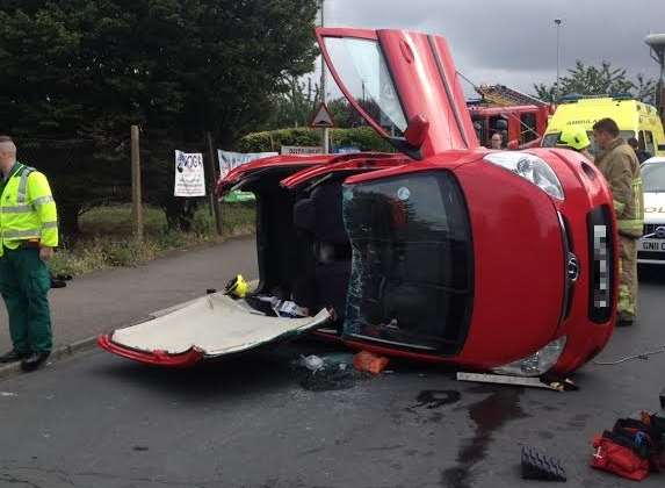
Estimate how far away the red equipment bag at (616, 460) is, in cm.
386.7
